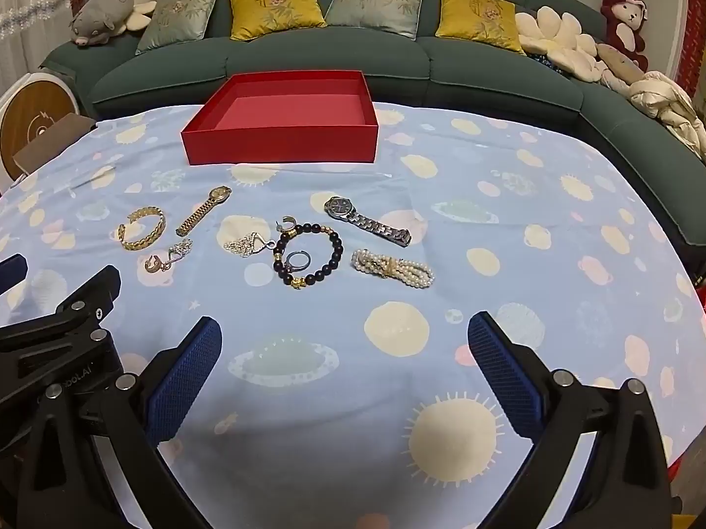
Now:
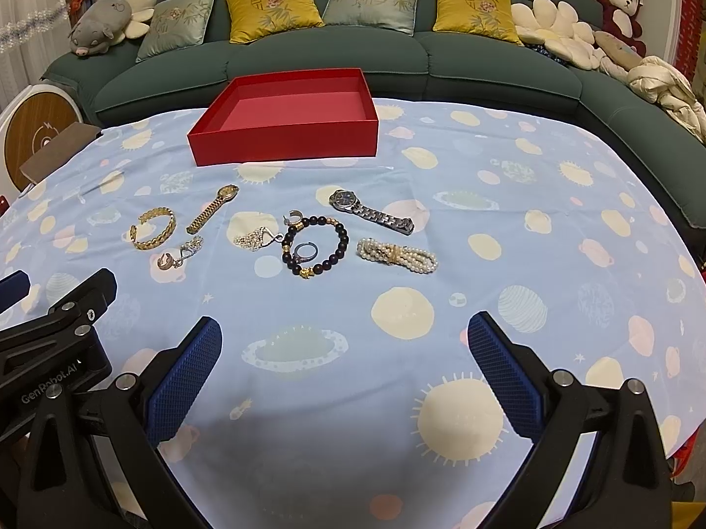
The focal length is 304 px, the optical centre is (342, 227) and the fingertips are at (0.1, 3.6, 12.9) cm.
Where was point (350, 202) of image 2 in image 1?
[345, 210]
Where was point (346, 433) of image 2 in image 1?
[334, 452]
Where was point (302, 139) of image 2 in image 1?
[299, 141]
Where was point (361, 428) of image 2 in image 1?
[350, 447]
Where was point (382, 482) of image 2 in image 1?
[370, 501]
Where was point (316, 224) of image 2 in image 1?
[310, 232]
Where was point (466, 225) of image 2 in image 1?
[465, 238]
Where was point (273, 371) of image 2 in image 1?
[260, 384]
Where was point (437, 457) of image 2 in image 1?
[428, 478]
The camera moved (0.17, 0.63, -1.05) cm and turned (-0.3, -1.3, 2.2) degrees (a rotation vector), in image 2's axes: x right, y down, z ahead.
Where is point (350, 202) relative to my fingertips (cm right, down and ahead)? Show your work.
Same point in image 1: (345, 210)
Lens distortion: small
Without the rotation = (345, 210) rotated by (0.3, 1.3, -2.2) degrees = (351, 208)
Shift in y = 208 - 202 = 6 px, too small to triangulate
Depth by eye: about 30.5 cm
Right of the camera = (x - centre x) * depth / focal length = (350 - 342) * 30.5 / 304 = 0.8 cm
Down from the camera = (y - centre y) * depth / focal length = (202 - 227) * 30.5 / 304 = -2.5 cm
Offset = (right, down, depth) - fingertips = (0.8, -2.5, 30.5) - (0.1, 3.6, 12.9) = (0.7, -6.1, 17.6) cm
Would the fingertips close on that exact spot? no
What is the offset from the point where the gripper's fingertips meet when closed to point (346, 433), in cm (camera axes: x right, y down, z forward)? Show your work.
Same point in image 1: (334, 452)
Lens distortion: too large to triangulate
Depth by eye: about 15.8 cm
Right of the camera: about 0.3 cm
Down from the camera: about 13.0 cm
Offset = (right, down, depth) - fingertips = (0.3, 13.0, 15.8) - (0.1, 3.6, 12.9) = (0.2, 9.4, 2.9) cm
Would the fingertips close on that exact spot? no
